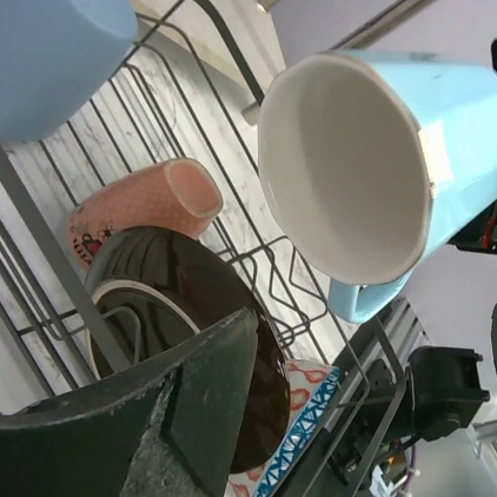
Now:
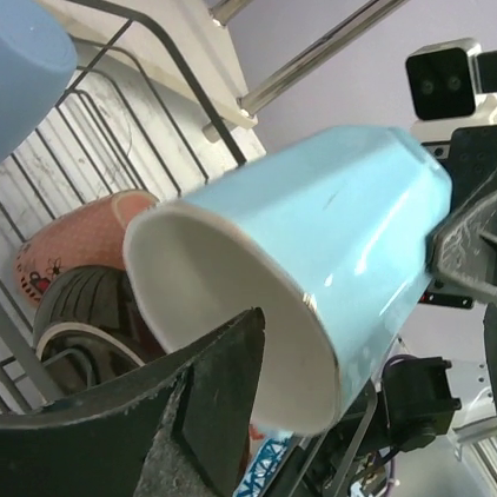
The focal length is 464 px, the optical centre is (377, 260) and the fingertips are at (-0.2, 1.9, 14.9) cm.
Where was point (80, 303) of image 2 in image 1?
[132, 262]
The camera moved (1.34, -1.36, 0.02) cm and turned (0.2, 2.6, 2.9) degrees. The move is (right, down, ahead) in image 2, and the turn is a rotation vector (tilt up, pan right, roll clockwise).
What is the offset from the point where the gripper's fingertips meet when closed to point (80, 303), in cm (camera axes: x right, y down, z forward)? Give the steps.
Match in image 1: (132, 262)
Lens distortion: small
Without the rotation = (132, 262) rotated by (-0.2, -2.6, -2.9) degrees = (105, 277)
Parallax in y = 277 - 303 = -26 px
Pixels from centre = 277 - 260 = 17 px
Depth = (focal length * move down - pixels from centre * move ahead) / parallax = (464 * (-1.36) - 17 * 0.02) / (-26) = (-631.04 - 0.34) / (-26) = -631.38 / (-26) = 24.3 cm
Right of the camera: about -15.8 cm
Down from the camera: about 2.2 cm
Offset = (right, down, depth) - fingertips = (-15.8, 2.2, 24.3) - (-0.2, 1.9, 14.9) = (-15.6, 0.3, 9.4) cm
Would the fingertips close on that exact spot? no
